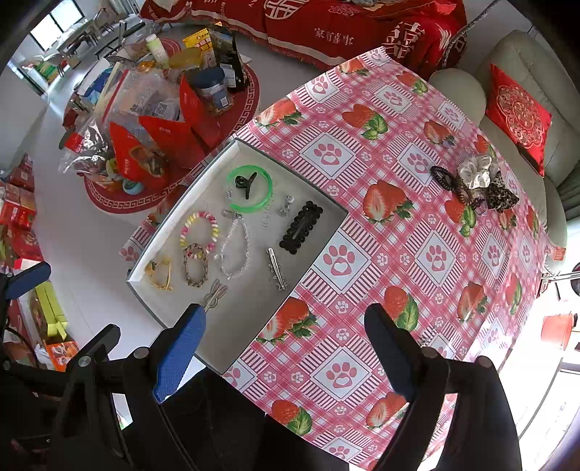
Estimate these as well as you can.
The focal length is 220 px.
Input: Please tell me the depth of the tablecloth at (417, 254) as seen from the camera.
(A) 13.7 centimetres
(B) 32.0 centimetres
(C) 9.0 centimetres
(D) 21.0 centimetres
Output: B
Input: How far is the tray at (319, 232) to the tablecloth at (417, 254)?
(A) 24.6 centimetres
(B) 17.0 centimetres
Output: B
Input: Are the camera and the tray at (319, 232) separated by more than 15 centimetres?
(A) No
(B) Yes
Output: B
